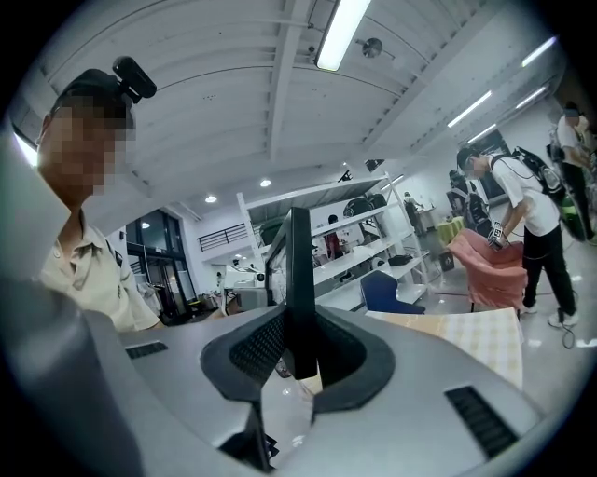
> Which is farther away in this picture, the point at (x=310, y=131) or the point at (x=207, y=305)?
The point at (x=207, y=305).
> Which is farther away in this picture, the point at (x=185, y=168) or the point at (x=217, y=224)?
The point at (x=217, y=224).
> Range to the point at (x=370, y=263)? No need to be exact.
Approximately 2.3 m.
